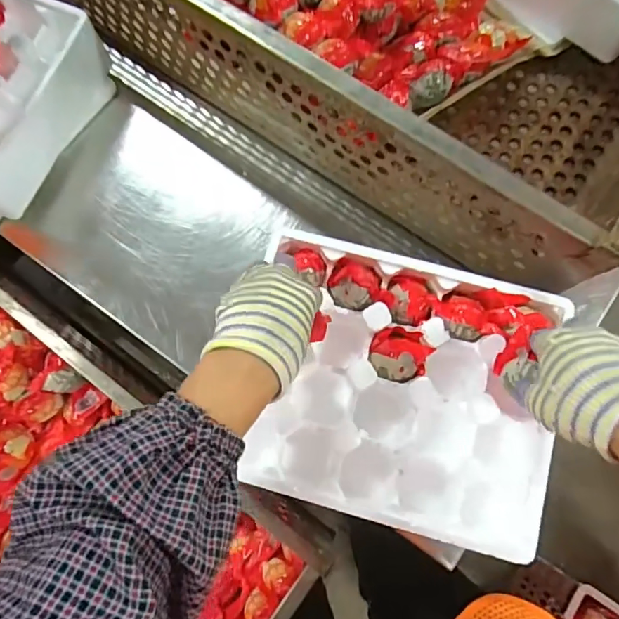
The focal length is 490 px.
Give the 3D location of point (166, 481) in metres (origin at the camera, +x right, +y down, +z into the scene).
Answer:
(-0.081, 0.097, 0.276)

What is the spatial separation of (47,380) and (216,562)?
0.470m

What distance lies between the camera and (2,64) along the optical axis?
535 millimetres

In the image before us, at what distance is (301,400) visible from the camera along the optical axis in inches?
19.01

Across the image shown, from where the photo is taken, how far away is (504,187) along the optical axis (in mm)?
397

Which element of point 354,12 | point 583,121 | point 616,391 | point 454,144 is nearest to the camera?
point 616,391

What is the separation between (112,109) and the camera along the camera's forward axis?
0.603 m

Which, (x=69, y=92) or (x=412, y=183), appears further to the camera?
(x=69, y=92)

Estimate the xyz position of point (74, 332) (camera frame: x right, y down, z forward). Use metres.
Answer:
(-0.349, 0.034, 0.721)

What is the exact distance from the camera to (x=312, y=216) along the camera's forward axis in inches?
22.91

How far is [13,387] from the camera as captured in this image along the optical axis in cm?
64.8

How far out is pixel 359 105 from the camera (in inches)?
16.50

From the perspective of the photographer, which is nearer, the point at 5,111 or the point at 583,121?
the point at 5,111

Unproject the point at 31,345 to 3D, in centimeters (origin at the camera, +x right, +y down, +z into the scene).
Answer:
(-38.8, 5.0, 67.9)

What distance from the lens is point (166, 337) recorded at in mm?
547

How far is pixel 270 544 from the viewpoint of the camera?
2.152 ft

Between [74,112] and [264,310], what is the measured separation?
386mm

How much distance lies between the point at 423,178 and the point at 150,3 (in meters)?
0.325

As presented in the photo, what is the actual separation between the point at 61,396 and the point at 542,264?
0.622m

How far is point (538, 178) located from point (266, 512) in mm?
498

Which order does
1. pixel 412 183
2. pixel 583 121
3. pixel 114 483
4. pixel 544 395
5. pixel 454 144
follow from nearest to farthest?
1. pixel 114 483
2. pixel 544 395
3. pixel 454 144
4. pixel 412 183
5. pixel 583 121

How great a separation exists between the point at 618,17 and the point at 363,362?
1.524 ft

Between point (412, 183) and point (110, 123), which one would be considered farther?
point (110, 123)
